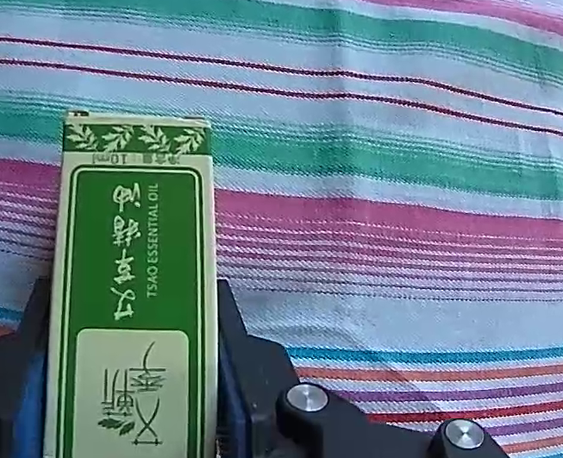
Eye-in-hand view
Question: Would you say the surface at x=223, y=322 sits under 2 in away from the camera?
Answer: no

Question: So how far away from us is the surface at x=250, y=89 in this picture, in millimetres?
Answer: 148 mm

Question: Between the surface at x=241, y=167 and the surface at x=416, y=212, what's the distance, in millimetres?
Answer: 51 mm

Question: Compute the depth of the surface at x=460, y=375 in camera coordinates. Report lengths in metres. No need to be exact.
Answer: 0.13 m

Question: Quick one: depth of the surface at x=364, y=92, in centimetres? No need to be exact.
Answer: 15 cm

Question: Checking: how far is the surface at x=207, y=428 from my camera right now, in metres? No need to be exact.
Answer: 0.09 m

